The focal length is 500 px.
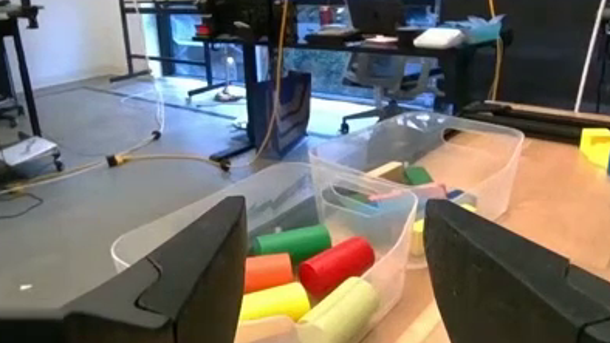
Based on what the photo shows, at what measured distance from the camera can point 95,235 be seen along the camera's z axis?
7.274 feet

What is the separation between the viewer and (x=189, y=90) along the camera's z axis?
442.8 cm

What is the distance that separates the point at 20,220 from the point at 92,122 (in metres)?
1.613

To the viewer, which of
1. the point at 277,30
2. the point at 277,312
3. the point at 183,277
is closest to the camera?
the point at 183,277

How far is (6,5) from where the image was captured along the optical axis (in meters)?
2.466

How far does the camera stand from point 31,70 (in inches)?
168.58

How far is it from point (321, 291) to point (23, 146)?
3082mm

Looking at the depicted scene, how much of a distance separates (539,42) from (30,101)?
10.042ft

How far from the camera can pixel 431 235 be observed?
0.104m

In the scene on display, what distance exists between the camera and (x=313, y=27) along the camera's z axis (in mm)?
2680

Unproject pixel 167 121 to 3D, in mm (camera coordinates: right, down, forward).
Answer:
(-1069, -391, 3830)

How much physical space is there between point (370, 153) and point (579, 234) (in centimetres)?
23.9

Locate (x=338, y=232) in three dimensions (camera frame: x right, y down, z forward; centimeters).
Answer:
(2.8, 5.2, 44.0)

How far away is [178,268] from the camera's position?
7.2 cm

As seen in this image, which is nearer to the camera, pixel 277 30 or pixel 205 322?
pixel 205 322

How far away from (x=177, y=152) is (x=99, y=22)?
224.7 centimetres

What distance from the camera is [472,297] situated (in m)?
0.086

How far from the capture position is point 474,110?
2.735 ft

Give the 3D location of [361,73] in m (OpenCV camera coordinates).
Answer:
(0.338, -0.597, 3.029)

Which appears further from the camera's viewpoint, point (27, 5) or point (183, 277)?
point (27, 5)

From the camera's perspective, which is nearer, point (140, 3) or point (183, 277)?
point (183, 277)

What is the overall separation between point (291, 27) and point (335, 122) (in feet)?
3.616

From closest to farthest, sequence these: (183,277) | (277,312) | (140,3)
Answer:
(183,277)
(277,312)
(140,3)
